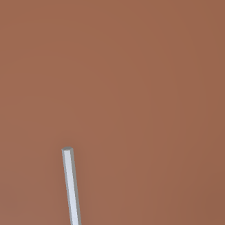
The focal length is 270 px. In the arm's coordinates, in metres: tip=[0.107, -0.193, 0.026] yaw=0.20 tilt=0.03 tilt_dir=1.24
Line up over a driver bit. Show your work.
Driver bit: pixel (74, 211)
Where the gripper would land: (110, 202)
Offset right in the image ~ -0.015 m
Offset up in the image ~ -0.002 m
Image right, in the arm's axes = (cos(yaw), sin(yaw)) = (cos(0.20), sin(0.20)) = (0.980, 0.199)
Image up, in the arm's axes = (-sin(yaw), cos(yaw)) = (-0.199, 0.980)
Move = offset right * image right + offset up * image up = -0.015 * (0.980, 0.199) + (-0.002) * (-0.199, 0.980) = (-0.014, -0.005) m
Target = tip + move = (0.107, -0.193) + (-0.014, -0.005) = (0.093, -0.198) m
Distance to move = sqrt((-0.014)**2 + (-0.005)**2) = 0.015 m
Lined up before the move (within 0.02 m)? 0.015 < 0.02, so yes
